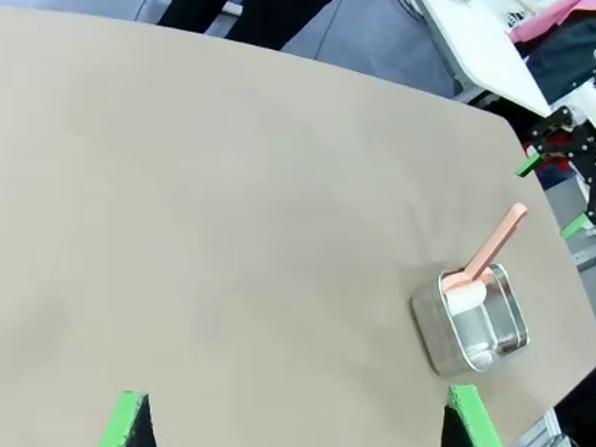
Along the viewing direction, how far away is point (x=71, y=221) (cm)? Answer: 39.9
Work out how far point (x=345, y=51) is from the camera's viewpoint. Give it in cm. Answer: 240.1
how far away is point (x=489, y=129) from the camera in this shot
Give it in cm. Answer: 106.1
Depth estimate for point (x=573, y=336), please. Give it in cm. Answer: 90.0
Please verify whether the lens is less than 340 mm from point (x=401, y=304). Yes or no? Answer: no
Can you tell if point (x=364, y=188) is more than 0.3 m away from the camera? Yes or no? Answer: yes
